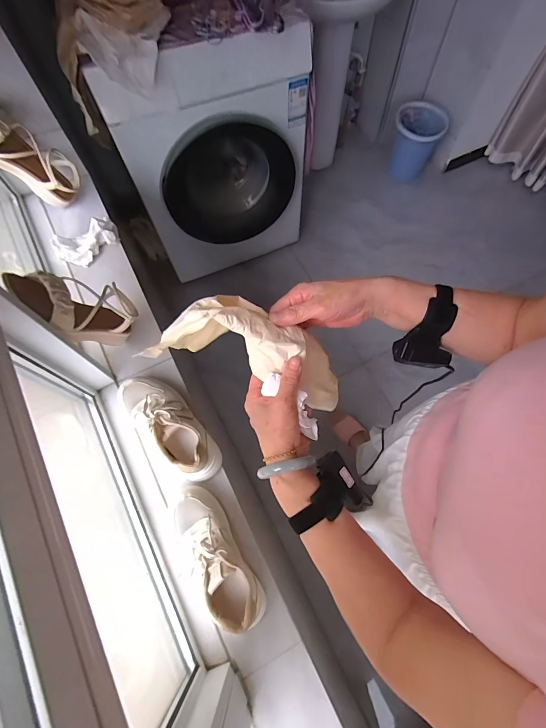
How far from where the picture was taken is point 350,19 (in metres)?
1.237

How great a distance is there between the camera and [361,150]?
2.150 metres

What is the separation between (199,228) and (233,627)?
125.6 centimetres

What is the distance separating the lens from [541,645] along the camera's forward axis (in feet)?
0.560

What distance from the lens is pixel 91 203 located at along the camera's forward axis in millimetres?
968

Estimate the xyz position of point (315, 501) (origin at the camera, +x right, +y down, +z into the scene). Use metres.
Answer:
(0.051, 0.154, 0.370)

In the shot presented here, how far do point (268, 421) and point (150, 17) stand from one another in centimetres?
97.8

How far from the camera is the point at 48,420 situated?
26.57 inches

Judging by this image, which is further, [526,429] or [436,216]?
[436,216]

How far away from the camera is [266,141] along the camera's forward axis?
1.141 metres

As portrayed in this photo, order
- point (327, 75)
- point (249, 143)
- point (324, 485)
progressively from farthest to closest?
point (327, 75), point (249, 143), point (324, 485)

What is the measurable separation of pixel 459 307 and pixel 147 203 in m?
1.159

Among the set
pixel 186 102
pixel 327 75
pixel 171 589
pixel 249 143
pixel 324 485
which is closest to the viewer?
pixel 324 485

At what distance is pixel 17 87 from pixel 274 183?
0.763 m

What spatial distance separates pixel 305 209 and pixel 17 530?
174.2cm

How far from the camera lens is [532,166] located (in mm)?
1865

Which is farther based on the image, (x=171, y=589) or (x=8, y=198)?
(x=8, y=198)

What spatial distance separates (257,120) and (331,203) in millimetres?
823

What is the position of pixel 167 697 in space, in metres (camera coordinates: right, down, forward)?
(-0.158, 0.517, 0.520)

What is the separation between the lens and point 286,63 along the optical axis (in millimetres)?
973

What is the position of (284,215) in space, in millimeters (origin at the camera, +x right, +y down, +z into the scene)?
(66, -636, 1526)

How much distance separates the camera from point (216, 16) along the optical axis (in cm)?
90.4
